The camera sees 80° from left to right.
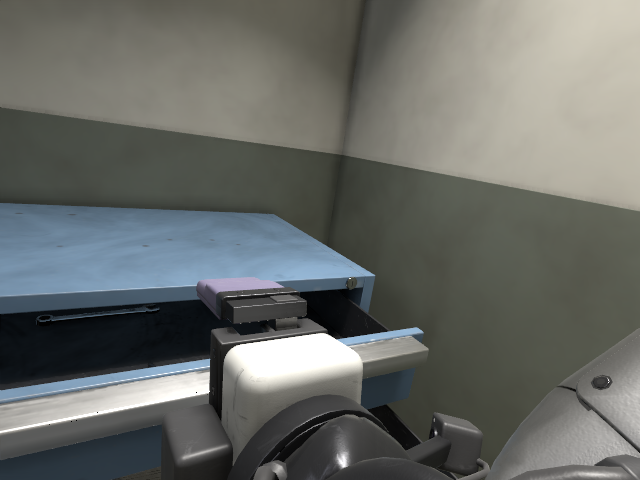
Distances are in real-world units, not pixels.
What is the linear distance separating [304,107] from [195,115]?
0.281 meters

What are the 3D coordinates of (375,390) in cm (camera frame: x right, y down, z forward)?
(7.4, 20.0, 50.5)

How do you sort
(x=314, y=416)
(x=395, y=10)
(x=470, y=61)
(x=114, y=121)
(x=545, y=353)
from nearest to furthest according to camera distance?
(x=314, y=416), (x=545, y=353), (x=470, y=61), (x=114, y=121), (x=395, y=10)

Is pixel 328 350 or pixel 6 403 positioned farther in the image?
pixel 6 403

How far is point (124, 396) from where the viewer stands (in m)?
0.321

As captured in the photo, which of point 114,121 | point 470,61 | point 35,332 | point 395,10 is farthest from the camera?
point 395,10

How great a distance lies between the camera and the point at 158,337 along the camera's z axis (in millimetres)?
582

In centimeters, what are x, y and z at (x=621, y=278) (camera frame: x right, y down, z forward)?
(39.8, 5.1, 50.1)

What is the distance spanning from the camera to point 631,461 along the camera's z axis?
7.1 centimetres

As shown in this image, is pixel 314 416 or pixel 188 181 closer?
pixel 314 416

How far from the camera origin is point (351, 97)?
1.047 metres

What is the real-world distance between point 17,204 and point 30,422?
2.090ft

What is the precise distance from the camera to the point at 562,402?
0.296 ft

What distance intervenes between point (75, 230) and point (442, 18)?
80.3cm

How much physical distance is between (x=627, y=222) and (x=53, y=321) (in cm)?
82.1

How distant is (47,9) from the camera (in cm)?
70.0

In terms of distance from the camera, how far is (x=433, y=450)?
7.25 inches

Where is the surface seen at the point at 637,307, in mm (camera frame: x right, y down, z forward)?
(407, 86, 486)

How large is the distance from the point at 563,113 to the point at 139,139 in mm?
803

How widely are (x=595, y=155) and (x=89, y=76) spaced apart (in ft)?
2.956

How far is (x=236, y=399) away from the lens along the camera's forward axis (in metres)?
0.141

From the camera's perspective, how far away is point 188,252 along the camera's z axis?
621mm

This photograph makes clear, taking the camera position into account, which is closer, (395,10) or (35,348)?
(35,348)
